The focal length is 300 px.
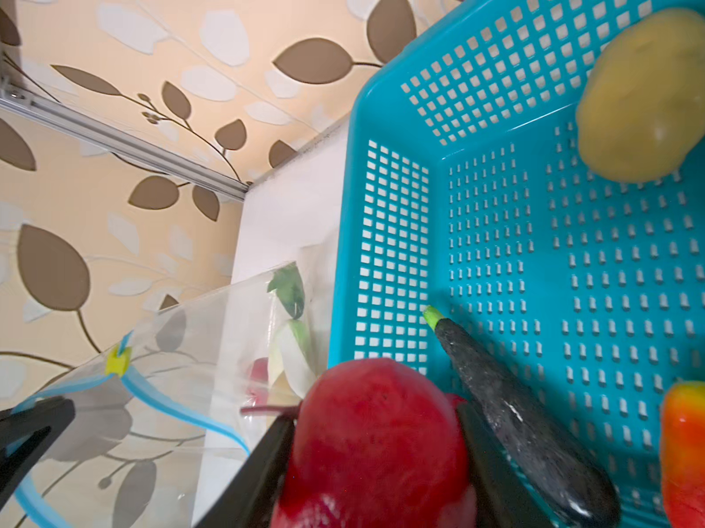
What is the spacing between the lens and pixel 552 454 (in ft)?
0.56

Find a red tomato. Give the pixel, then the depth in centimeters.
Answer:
(372,434), 7.0 centimeters

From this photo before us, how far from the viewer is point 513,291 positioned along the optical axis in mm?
238

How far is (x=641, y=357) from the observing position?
0.17 m

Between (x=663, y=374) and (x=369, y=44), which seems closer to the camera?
(x=663, y=374)

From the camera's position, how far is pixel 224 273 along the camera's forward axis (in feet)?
2.49

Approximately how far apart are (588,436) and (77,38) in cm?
71.9

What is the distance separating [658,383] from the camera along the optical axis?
0.17 m

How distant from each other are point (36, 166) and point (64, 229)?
10.8 cm

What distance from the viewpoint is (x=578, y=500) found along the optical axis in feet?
0.51

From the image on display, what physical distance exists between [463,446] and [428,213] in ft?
0.84

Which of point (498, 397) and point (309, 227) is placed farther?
point (309, 227)

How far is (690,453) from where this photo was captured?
13.0cm

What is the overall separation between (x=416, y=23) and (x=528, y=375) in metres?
0.40

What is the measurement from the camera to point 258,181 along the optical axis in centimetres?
71.8

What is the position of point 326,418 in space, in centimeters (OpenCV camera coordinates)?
(-0.6, 3.5, 7.3)

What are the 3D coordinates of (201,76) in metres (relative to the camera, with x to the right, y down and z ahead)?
(-0.235, -0.275, 0.475)

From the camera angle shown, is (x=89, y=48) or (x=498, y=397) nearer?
(x=498, y=397)
